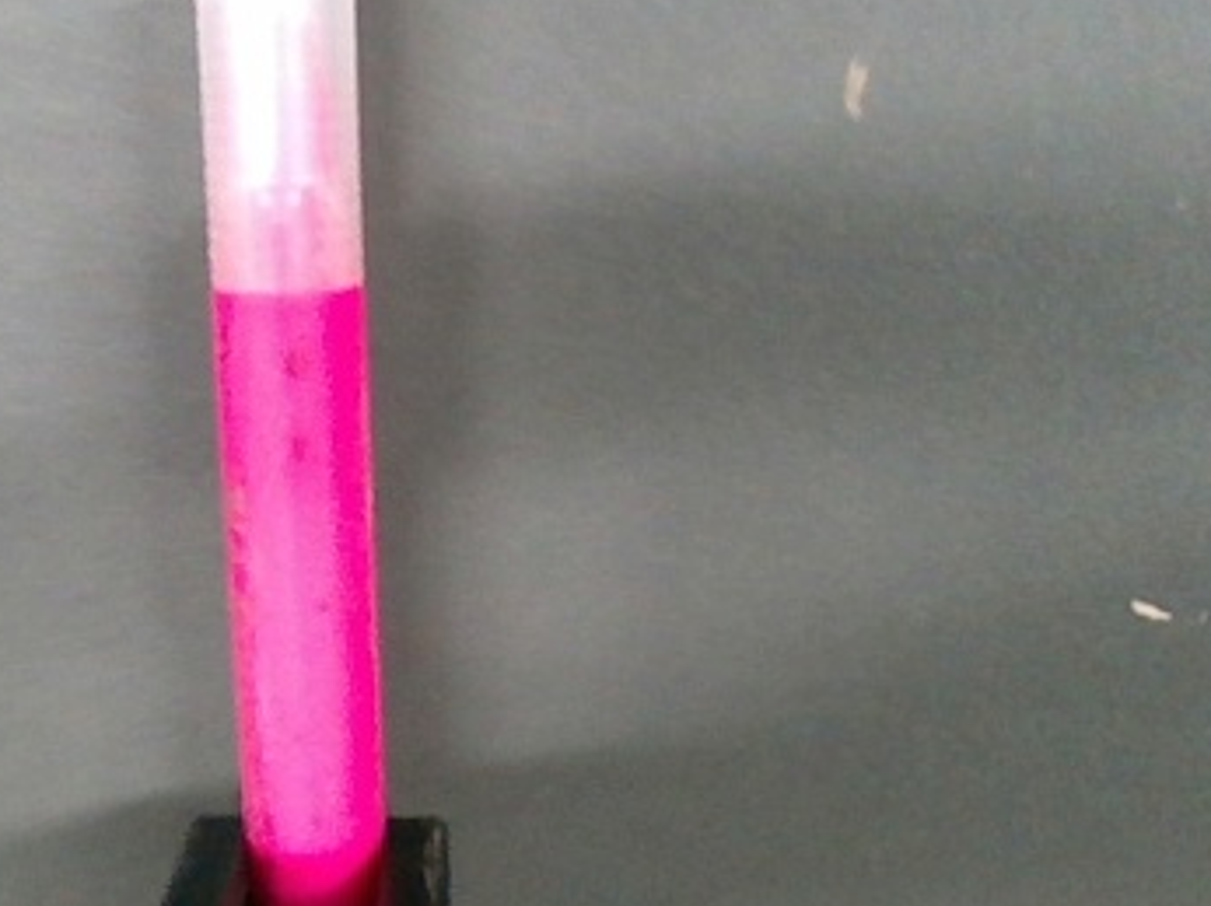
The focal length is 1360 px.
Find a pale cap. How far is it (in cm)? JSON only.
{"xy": [281, 103], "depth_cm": 12.3}
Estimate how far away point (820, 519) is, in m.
0.17
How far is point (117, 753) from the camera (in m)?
0.17
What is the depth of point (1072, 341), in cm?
16.0
